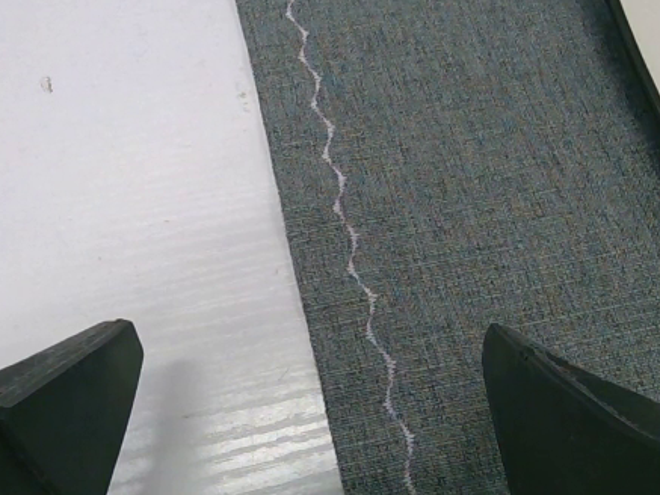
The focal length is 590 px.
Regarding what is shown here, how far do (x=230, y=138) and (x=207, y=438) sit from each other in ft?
0.337

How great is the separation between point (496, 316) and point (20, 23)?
0.690 ft

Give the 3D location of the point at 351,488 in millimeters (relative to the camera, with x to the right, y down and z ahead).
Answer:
(6, 68, 165)

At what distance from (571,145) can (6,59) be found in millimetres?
212

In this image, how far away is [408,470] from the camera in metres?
0.167

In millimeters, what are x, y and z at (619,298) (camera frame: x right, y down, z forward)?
(92, 16, 188)

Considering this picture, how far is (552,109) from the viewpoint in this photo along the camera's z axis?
215 mm

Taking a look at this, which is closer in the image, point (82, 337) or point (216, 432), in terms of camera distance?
point (82, 337)

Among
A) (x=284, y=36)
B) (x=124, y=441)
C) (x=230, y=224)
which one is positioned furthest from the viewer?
(x=284, y=36)

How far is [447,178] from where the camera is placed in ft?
0.668

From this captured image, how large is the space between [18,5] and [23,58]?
0.089 feet

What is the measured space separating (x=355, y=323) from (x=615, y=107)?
12.5cm

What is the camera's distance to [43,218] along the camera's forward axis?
7.82 inches

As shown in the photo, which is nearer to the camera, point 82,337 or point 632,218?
point 82,337

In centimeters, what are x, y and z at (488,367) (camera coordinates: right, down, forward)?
(3.9, 3.0, 14.6)

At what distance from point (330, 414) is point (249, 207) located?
0.241ft

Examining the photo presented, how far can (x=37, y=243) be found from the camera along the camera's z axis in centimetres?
19.5

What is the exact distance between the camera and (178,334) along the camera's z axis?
18.3cm

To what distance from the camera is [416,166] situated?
205mm

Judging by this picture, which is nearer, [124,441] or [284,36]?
[124,441]

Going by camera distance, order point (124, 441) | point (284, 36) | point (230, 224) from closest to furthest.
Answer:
point (124, 441) < point (230, 224) < point (284, 36)

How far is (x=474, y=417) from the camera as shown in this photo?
0.173 meters

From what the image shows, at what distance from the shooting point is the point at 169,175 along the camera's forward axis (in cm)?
20.5
